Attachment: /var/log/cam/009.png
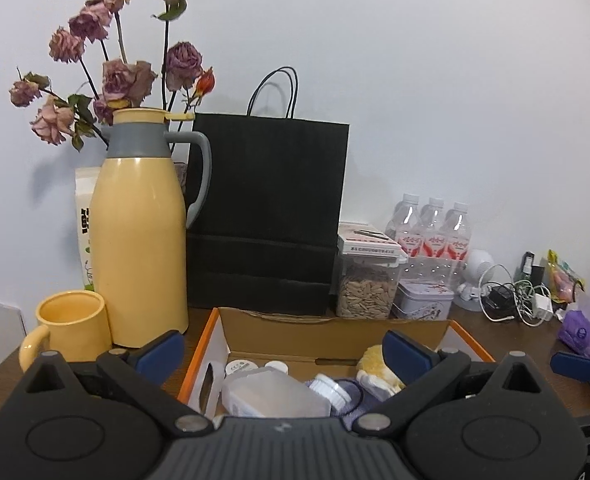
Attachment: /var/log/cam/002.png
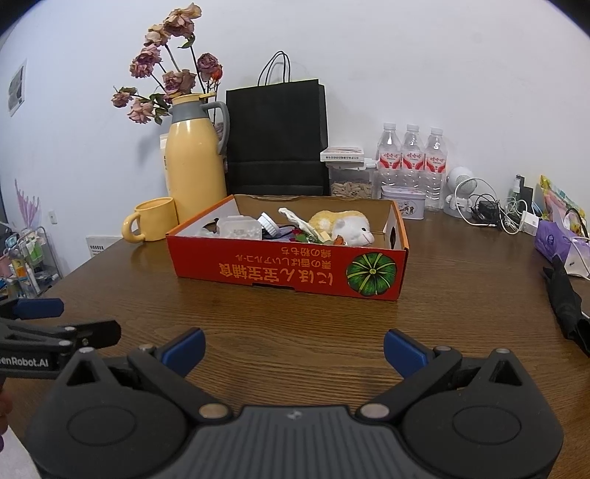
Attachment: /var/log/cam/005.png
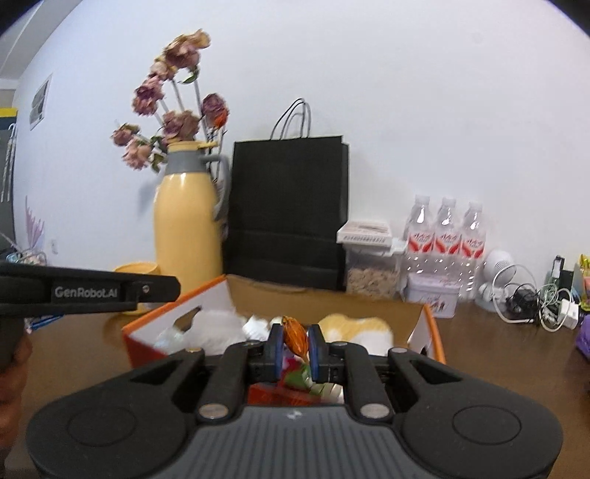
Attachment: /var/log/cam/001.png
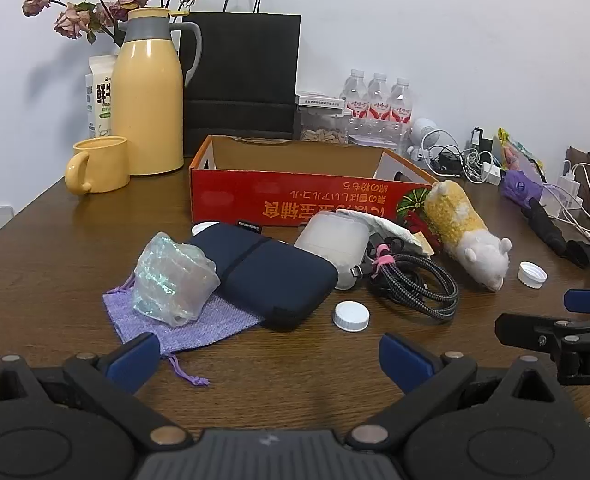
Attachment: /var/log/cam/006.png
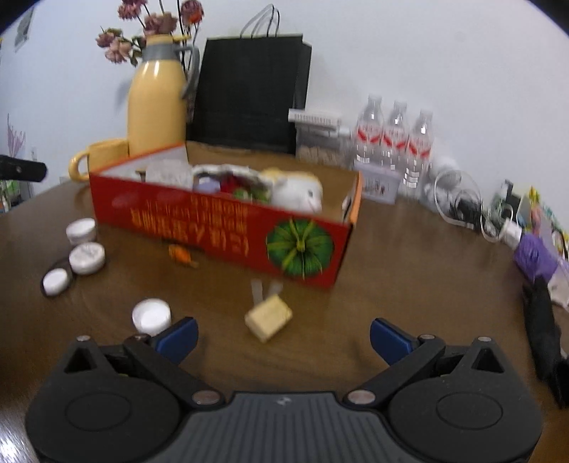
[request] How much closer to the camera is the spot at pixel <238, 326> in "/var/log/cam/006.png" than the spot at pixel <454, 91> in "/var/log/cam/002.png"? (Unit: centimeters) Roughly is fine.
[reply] 34
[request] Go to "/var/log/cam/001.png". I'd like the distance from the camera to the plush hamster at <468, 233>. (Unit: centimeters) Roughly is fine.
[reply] 36
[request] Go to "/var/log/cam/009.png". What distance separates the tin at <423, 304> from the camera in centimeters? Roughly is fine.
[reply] 53
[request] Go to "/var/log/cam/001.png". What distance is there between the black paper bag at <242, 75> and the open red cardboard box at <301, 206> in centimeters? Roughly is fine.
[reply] 41
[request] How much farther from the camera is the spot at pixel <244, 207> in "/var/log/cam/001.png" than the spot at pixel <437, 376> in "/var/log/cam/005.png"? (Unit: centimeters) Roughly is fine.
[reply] 33
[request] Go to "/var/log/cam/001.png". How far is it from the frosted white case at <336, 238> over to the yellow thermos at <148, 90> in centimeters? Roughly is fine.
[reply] 43
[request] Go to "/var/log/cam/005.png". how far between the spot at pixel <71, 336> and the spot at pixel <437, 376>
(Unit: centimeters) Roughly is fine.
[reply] 51
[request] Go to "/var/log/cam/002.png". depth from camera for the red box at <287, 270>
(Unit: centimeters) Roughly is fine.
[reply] 34
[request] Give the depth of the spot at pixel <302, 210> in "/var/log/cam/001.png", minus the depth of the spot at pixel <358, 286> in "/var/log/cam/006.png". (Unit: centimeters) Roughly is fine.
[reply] 16
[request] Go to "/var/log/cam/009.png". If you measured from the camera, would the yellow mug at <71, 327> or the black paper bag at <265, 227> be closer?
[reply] yellow mug
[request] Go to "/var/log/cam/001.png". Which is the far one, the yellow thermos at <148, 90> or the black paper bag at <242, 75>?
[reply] black paper bag
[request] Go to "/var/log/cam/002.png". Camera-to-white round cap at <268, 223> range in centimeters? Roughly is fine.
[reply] 41
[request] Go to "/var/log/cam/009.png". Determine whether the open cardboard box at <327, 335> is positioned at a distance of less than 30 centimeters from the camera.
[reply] nope
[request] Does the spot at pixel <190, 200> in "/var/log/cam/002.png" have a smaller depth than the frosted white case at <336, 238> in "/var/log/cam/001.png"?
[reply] nope
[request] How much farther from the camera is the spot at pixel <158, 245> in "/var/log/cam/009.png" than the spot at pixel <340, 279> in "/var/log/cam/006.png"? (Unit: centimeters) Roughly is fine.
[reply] 10
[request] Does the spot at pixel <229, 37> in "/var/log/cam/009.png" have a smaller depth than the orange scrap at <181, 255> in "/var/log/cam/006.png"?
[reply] nope
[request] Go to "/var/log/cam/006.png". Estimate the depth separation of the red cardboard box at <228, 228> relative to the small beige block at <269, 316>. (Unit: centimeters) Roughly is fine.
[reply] 5
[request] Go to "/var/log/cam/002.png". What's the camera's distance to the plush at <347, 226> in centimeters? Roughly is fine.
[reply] 39
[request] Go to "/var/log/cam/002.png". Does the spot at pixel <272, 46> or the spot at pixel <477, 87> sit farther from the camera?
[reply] spot at pixel <272, 46>
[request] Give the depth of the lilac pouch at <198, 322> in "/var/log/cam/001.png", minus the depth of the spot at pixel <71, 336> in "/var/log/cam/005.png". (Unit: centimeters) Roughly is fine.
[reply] -9
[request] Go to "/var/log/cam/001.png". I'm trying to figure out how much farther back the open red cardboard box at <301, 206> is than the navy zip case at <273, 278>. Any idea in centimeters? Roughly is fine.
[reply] 15
